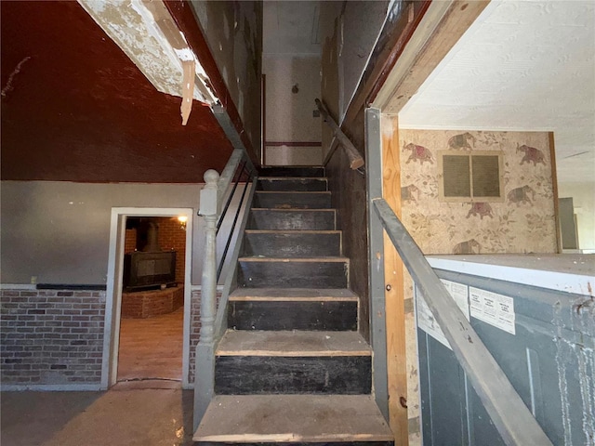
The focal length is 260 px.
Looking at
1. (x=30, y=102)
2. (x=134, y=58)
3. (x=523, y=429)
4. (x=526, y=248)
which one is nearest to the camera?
(x=523, y=429)

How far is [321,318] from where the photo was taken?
64.6 inches

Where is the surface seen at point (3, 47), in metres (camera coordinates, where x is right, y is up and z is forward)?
(-1.07, 0.64, 0.96)

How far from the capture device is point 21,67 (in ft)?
3.50

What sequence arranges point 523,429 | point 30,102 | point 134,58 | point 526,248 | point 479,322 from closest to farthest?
point 523,429, point 479,322, point 134,58, point 30,102, point 526,248

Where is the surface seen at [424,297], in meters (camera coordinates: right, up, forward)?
(0.41, -0.24, 0.85)

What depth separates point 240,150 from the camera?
2096mm

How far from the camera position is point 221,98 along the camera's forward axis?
1.48 m

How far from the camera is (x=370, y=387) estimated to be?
1.35m

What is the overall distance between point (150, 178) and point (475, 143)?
3.15 m

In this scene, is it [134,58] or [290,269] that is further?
[290,269]

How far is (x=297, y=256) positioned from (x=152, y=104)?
139cm

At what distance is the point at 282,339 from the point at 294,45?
4.68m

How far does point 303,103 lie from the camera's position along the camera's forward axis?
15.3 ft

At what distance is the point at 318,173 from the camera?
3248 mm

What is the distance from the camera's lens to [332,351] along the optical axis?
53.6 inches

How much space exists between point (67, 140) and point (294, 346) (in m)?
2.09

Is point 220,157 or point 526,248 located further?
point 220,157

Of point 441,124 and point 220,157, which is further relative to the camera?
point 220,157

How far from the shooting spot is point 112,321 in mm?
3111

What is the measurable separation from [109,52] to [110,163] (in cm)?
179

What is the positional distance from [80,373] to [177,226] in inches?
222

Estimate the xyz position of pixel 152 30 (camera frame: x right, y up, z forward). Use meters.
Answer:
(-0.50, 0.67, 0.91)
